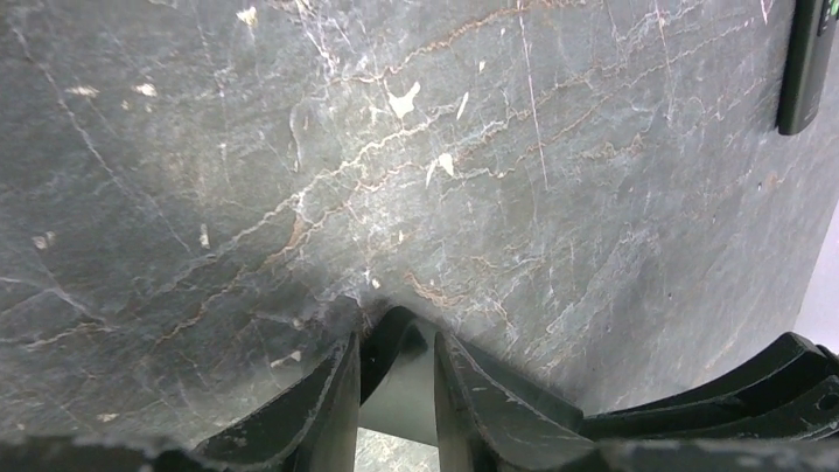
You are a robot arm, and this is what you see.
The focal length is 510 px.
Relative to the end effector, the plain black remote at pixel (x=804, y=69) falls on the right.
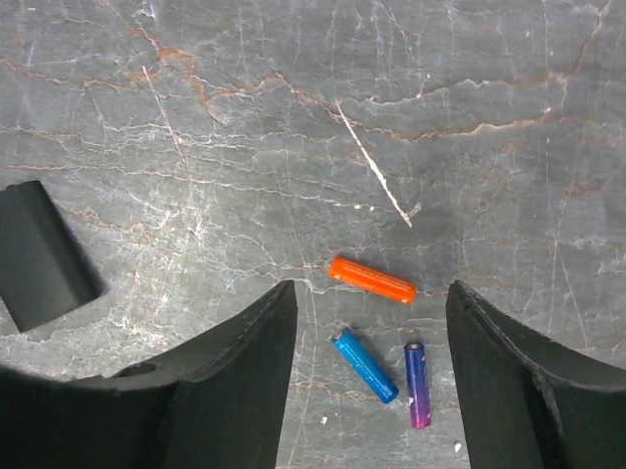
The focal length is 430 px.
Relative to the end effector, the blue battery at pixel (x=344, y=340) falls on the left.
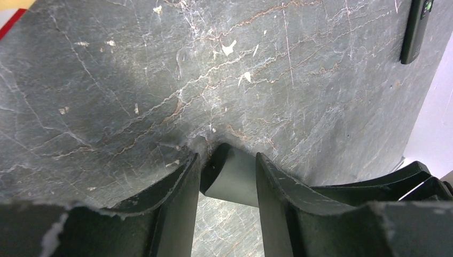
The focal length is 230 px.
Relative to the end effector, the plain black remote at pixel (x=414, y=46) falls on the right.
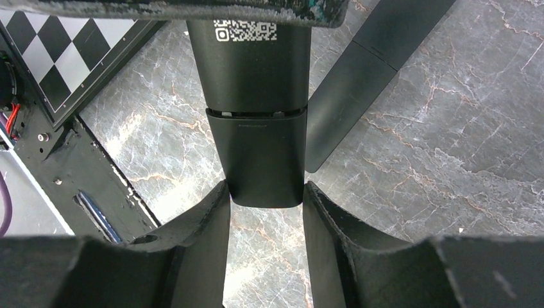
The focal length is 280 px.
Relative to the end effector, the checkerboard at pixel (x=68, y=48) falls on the left.
